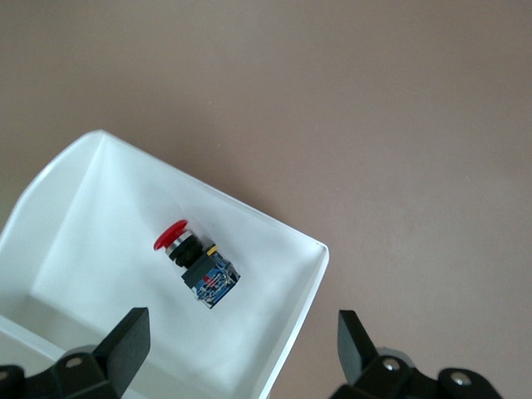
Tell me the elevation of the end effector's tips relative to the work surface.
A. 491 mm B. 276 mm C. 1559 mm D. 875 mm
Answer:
B
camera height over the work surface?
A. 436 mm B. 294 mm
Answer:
A
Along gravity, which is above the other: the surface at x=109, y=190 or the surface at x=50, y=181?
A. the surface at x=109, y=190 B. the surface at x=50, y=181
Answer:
B
